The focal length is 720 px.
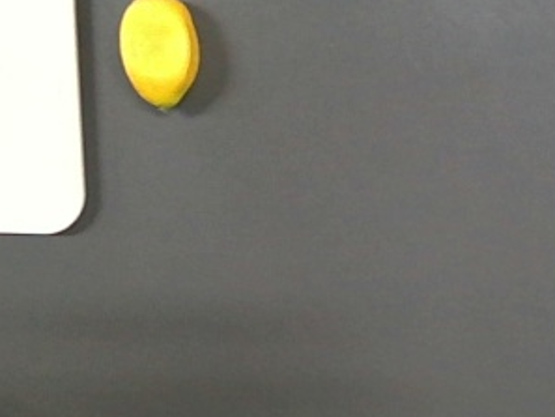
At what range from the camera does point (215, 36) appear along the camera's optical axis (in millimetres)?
592

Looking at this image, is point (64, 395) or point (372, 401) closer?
point (372, 401)

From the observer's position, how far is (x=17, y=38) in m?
0.62

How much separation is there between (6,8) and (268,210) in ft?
0.86

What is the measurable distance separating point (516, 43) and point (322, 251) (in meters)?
0.23

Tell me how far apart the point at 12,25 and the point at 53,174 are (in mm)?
123

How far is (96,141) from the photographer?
24.40 inches

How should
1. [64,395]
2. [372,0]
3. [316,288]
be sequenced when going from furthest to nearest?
[64,395] → [316,288] → [372,0]

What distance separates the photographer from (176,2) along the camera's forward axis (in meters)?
0.57

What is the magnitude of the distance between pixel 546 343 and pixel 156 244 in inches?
13.35

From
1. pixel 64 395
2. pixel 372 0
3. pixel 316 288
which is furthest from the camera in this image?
pixel 64 395

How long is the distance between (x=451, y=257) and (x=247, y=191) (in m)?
0.18

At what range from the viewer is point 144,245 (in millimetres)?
625

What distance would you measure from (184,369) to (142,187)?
0.16 metres

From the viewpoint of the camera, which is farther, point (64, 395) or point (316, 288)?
point (64, 395)

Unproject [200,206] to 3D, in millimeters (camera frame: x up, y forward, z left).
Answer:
(1, 613, 61)

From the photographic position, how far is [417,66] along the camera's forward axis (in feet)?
1.86

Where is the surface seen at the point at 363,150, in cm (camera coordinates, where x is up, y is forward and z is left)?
(4.7, 58.4, -7.1)

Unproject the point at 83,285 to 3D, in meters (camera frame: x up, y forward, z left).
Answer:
(-0.066, 0.639, 0.163)

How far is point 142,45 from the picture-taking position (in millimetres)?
563

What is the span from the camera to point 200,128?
604 millimetres

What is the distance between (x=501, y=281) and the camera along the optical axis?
57.9cm

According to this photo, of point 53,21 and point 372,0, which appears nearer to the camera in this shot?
point 372,0
